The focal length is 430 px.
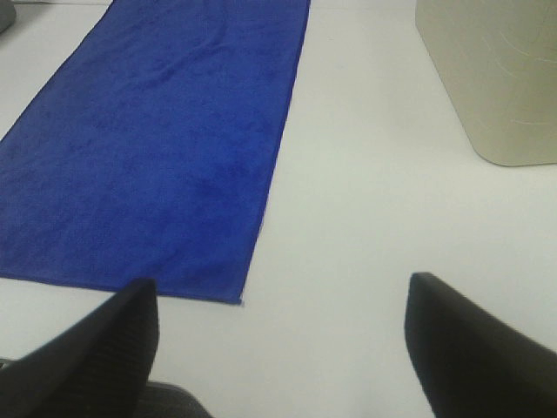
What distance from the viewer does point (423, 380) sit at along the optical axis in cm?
11.1

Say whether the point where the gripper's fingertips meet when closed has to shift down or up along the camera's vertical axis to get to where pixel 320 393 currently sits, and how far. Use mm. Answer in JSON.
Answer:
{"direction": "down", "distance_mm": 112}

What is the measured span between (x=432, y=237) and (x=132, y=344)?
33.2 cm

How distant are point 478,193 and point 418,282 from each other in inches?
13.35

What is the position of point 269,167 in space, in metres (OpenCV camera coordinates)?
(-0.010, -0.027, 0.444)

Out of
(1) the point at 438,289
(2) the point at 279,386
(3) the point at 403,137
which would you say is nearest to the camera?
(1) the point at 438,289

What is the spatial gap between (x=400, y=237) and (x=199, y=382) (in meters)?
0.20

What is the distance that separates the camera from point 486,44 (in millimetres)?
372

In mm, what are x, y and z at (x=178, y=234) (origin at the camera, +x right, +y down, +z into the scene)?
(-92, 37, 402)

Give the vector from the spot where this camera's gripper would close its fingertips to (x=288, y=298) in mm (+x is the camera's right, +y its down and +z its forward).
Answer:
(8, 55, 239)

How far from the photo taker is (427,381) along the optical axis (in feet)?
0.35

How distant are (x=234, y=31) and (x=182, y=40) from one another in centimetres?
7.0

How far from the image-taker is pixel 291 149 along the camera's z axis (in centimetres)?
45.7

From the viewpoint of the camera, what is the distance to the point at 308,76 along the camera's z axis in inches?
20.74

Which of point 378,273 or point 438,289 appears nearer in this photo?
point 438,289

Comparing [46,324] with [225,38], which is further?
[225,38]

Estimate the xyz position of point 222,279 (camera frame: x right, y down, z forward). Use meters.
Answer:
(-0.048, 0.074, 0.373)

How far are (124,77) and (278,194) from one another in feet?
0.86

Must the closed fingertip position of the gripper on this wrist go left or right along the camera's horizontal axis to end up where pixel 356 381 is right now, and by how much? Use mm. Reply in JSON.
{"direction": "right", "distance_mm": 56}

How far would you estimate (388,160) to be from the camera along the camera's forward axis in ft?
1.45

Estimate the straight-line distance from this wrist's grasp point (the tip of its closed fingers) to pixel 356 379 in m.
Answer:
0.23

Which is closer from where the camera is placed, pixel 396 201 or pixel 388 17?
pixel 396 201

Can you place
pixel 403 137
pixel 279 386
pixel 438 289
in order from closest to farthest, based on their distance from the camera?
pixel 438 289 → pixel 279 386 → pixel 403 137

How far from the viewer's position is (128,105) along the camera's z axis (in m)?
0.51

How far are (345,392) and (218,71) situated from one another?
0.39 meters

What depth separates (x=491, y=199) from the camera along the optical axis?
0.41 m

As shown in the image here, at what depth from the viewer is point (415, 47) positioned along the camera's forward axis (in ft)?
1.80
